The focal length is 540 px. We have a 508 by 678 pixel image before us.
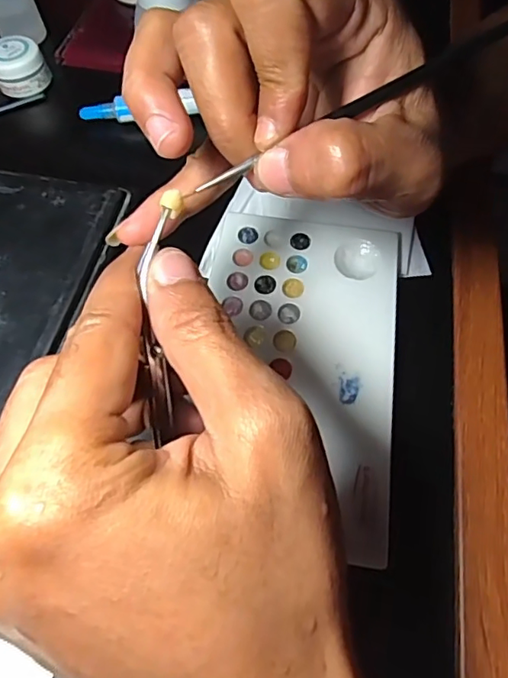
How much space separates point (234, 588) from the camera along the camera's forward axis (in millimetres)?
131

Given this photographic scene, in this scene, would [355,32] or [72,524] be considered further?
[355,32]

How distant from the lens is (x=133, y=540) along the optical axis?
12.7 centimetres

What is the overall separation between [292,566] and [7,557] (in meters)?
0.060

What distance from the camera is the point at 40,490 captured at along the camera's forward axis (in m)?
0.126

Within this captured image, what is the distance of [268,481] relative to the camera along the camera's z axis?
13.6cm

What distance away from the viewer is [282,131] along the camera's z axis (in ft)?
0.489

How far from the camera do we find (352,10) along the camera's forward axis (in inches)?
5.52

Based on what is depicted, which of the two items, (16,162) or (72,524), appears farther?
(16,162)

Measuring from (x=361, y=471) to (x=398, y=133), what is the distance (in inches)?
5.46

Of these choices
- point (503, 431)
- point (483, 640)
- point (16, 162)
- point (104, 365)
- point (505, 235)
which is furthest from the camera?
point (505, 235)

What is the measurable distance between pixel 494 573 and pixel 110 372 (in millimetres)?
167

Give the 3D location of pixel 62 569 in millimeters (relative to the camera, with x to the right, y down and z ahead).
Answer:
(-38, 43, 127)

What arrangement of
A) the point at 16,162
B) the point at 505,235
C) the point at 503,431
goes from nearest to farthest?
the point at 503,431
the point at 16,162
the point at 505,235

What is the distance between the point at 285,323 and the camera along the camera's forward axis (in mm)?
260

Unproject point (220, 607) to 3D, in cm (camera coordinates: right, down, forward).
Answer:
(-0.6, 5.3, 13.0)

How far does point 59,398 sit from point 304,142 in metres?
0.090

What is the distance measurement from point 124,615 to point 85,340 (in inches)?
2.42

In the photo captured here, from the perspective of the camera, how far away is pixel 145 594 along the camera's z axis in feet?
0.417

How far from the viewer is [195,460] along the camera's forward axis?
0.144m

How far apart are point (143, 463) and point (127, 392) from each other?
0.064 feet

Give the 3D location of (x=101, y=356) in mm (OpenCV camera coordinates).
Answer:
(-38, 2, 147)

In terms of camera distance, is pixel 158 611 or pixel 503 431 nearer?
pixel 158 611
